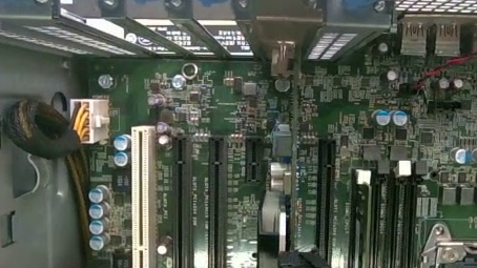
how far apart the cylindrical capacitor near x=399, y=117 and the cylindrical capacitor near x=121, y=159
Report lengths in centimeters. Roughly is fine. Around 16 cm.
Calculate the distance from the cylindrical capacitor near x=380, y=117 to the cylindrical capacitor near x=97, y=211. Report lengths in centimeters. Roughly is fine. Around 17 cm.
